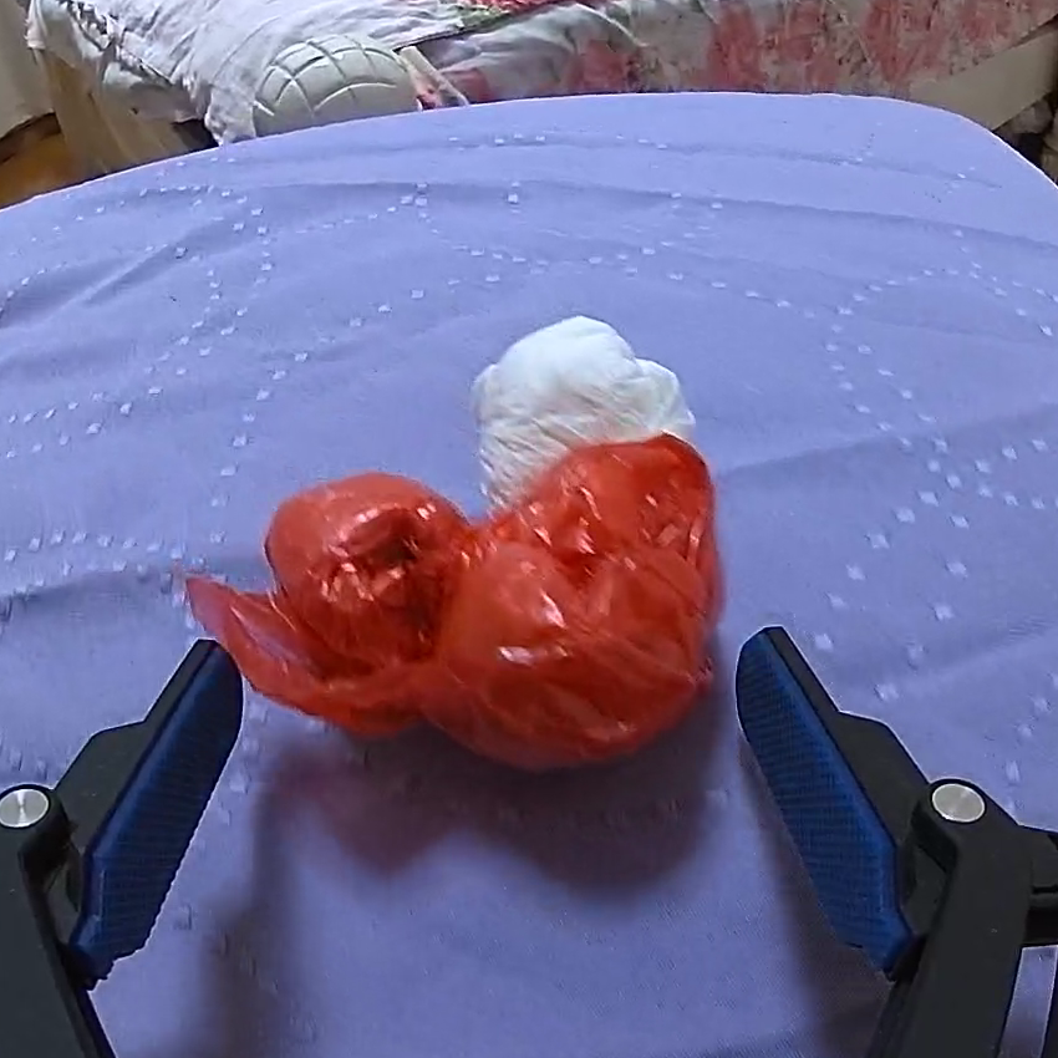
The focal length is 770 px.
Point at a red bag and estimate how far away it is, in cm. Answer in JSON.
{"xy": [549, 635], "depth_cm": 9.2}
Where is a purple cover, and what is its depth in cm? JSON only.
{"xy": [431, 988], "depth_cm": 9.7}
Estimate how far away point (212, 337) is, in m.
0.211
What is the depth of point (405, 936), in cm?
10.4
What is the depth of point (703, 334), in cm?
18.8
